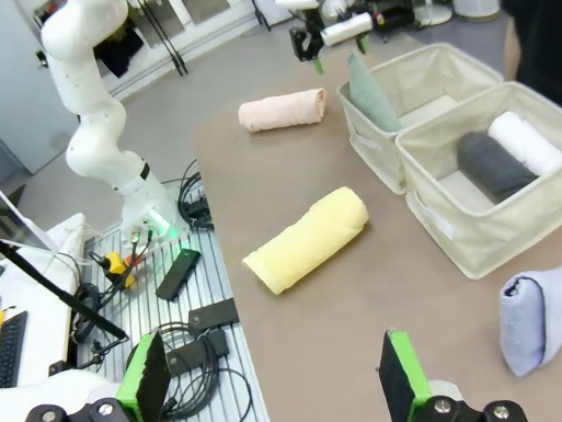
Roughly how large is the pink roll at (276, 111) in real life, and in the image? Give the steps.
Actual size ≈ 21.7 cm
Opposite edges: (239, 117), (323, 104)
Apparent size = sqrt((323 - 239)^2 + (117 - 104)^2) = 85 px
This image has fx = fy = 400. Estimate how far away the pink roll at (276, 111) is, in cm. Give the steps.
Distance from the camera = focal length * actual size / apparent size = 400 * 21.7 / 85 = 102.1 cm
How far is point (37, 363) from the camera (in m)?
0.902
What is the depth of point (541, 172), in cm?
52.9
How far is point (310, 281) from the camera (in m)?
0.672
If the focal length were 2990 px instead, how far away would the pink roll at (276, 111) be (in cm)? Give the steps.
Distance from the camera = focal length * actual size / apparent size = 2990 * 21.7 / 85 = 763.3 cm
